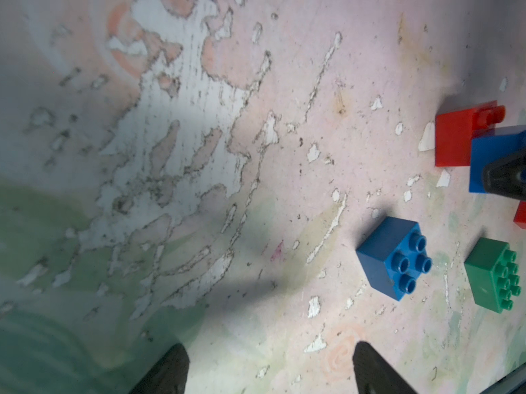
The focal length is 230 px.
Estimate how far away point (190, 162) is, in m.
0.084
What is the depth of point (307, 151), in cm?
10.6
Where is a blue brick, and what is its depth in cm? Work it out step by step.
Location: (393, 258)
Edges: (370, 285), (420, 231)
Apparent size = √((420 − 370)² + (285 − 231)²) = 74 px
True size ≈ 4.1 cm
Depth = focal length × true size / apparent size = 230 × 4.1 / 74 = 12.7 cm
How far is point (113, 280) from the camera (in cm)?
7.9
